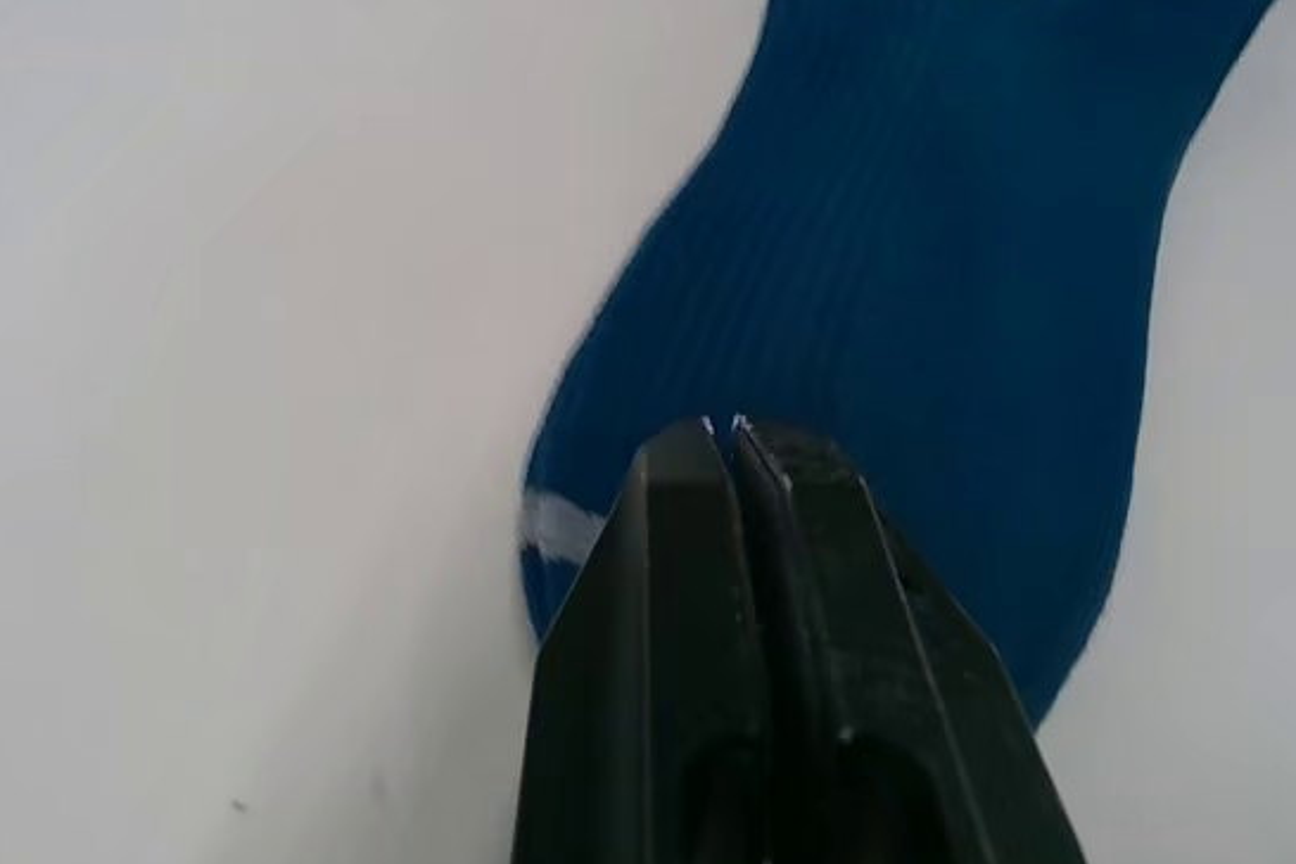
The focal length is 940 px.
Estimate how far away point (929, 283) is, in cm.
13.3
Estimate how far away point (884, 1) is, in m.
0.179
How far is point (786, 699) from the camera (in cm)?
6.1
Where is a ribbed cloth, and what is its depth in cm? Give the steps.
Pixel: (896, 264)
Edge pixels: (660, 215), (1145, 351)
Apparent size = sqrt((1145 - 660)^2 + (351 - 215)^2) = 504 px
Actual size ≈ 7.3 cm
Depth = focal length * actual size / apparent size = 940 * 7.3 / 504 = 13.6 cm
